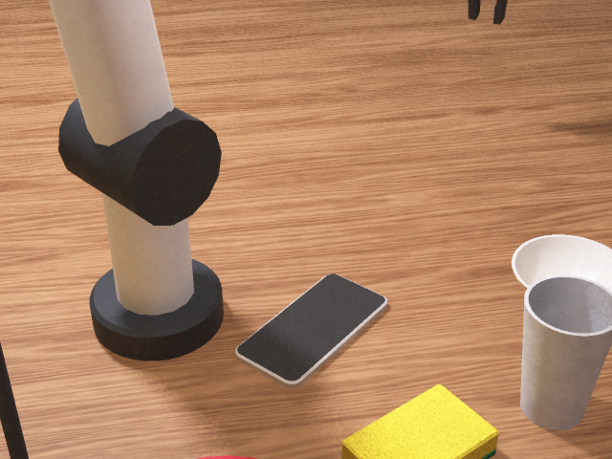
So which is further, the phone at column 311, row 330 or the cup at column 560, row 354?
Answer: Comparing the cup at column 560, row 354 and the phone at column 311, row 330, the more distant object is the phone.
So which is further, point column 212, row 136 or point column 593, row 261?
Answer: Comparing point column 593, row 261 and point column 212, row 136, the more distant object is point column 593, row 261.
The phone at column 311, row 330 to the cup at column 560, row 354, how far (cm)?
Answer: Measured point to point, the phone at column 311, row 330 and the cup at column 560, row 354 are 23.6 cm apart.
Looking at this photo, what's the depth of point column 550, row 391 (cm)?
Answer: The camera depth at point column 550, row 391 is 74.4 cm.
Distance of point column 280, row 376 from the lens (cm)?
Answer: Along the camera's viewing axis, point column 280, row 376 is 81.1 cm out.
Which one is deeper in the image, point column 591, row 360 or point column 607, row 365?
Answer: Comparing how far point column 607, row 365 and point column 591, row 360 are from the camera, the farther is point column 607, row 365.
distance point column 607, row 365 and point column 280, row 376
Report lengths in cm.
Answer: Taking depth into account, point column 607, row 365 and point column 280, row 376 are 28.6 cm apart.
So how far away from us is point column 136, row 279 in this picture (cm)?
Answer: The camera sees point column 136, row 279 at a depth of 81.4 cm.
